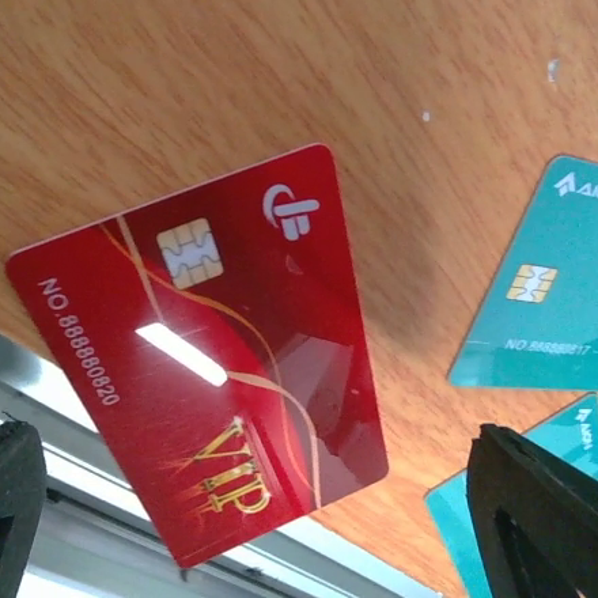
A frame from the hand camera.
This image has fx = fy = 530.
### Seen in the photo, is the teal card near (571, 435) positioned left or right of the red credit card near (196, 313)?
right

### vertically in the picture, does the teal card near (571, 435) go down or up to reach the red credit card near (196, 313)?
up

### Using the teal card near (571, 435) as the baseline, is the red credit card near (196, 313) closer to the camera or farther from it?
closer

